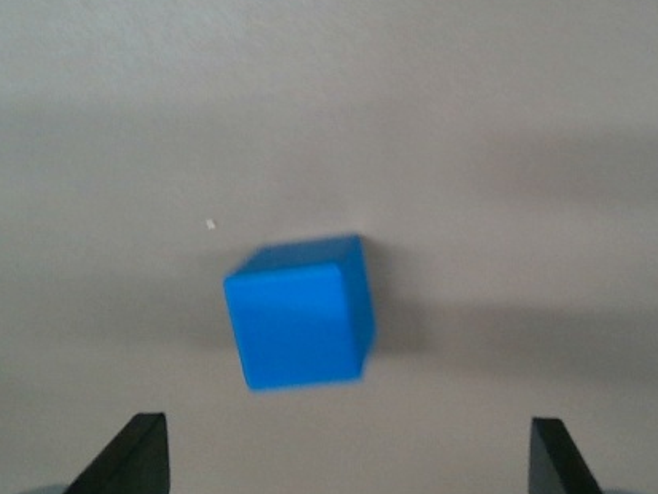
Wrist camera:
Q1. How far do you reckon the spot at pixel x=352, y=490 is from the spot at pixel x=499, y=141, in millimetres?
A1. 192 millimetres

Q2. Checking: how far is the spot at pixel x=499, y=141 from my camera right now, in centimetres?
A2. 26.0 centimetres

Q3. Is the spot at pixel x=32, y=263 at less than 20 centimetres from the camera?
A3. no

